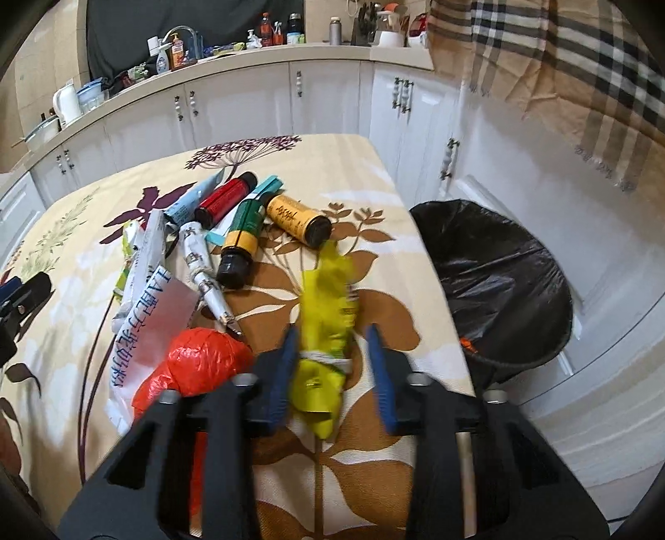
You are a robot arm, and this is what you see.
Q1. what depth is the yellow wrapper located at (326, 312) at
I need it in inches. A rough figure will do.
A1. Maybe 5 inches.

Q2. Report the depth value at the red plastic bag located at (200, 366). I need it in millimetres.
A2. The camera is 82 millimetres from the red plastic bag located at (200, 366).

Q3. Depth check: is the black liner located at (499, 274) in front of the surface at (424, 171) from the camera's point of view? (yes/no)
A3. yes

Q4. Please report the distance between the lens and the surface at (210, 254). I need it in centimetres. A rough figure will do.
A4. Maybe 17 centimetres.

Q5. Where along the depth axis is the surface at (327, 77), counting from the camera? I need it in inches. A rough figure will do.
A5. I'd say 33 inches.

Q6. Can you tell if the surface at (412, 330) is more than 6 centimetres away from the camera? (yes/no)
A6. yes

